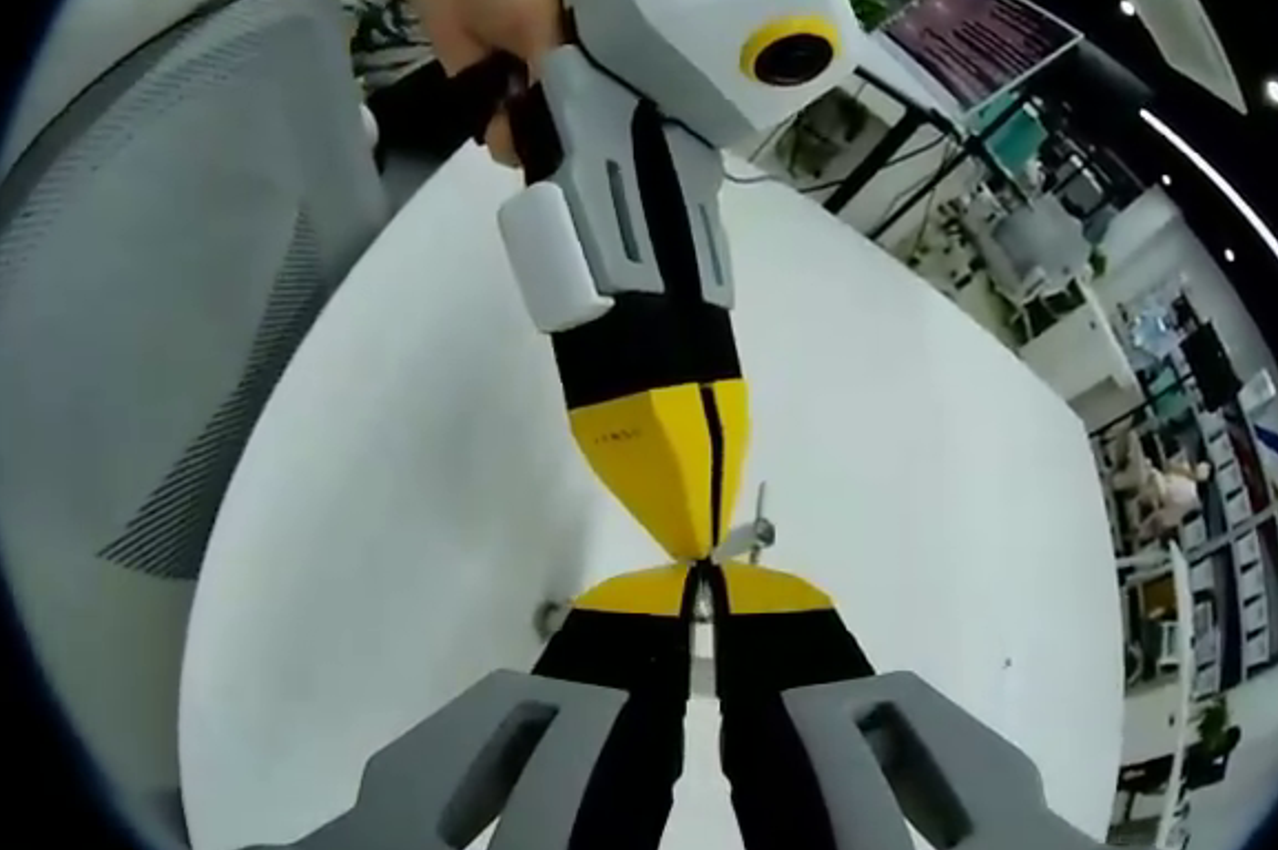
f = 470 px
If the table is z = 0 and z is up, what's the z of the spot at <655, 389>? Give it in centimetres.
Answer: About 13.9 centimetres
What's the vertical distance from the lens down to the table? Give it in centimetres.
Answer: About 21.8 centimetres
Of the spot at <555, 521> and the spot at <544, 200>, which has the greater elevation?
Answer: The spot at <544, 200>
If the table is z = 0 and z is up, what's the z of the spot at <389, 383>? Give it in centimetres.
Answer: About 0.0 centimetres
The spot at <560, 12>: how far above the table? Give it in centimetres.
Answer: About 17.7 centimetres
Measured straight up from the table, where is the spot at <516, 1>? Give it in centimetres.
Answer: About 17.4 centimetres
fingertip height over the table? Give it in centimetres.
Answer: About 9.8 centimetres
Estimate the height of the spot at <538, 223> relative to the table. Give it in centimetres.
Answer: About 15.1 centimetres
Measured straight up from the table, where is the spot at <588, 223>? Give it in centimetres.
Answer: About 15.6 centimetres
